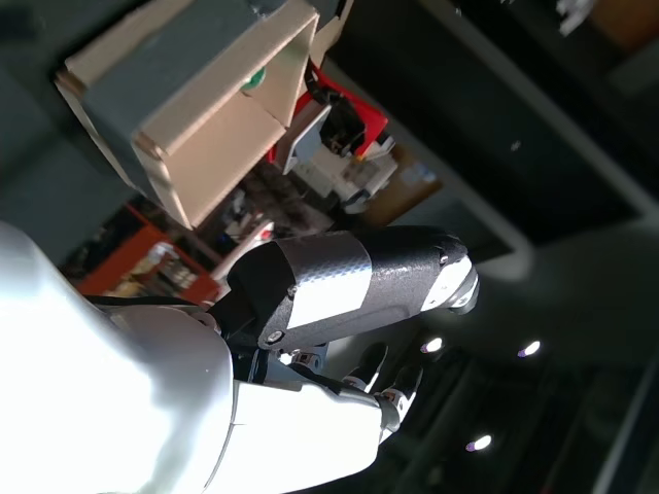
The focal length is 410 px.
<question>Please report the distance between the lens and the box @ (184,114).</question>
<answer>It's about 1 foot away.</answer>
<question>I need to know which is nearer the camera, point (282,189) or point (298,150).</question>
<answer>point (298,150)</answer>
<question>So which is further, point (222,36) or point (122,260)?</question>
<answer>The farther one is point (122,260).</answer>
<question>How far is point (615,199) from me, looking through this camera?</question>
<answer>It's 9 feet away.</answer>
